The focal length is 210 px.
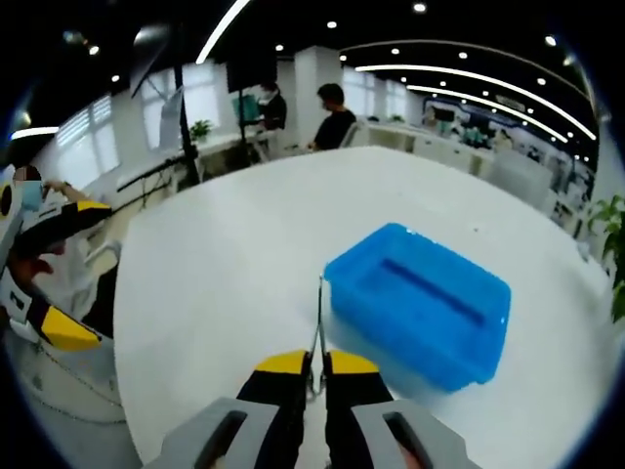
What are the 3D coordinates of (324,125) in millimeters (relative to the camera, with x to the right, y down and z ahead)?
(86, -1071, 1551)

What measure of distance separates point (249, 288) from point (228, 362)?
0.096 m

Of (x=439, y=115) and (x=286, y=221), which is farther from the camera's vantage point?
(x=439, y=115)

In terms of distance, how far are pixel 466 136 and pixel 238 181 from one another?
5237 millimetres

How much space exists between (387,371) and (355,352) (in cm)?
3.5

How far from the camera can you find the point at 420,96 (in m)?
4.359

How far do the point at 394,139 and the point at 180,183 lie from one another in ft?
10.687

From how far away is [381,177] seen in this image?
0.549 metres

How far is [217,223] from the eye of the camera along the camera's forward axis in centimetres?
36.7

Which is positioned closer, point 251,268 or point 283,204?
point 251,268

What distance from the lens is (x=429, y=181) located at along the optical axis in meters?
0.546

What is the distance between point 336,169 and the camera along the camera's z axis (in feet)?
1.983

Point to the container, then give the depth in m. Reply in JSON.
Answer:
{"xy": [421, 304], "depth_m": 0.204}

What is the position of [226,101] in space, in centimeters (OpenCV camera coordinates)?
(-169.0, -283.8, 292.4)

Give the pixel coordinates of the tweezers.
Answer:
(319,315)

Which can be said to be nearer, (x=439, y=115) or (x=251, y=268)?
(x=251, y=268)

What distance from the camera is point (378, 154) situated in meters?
0.802

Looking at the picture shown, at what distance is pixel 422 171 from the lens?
63.1 centimetres

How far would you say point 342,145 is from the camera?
64.38 inches
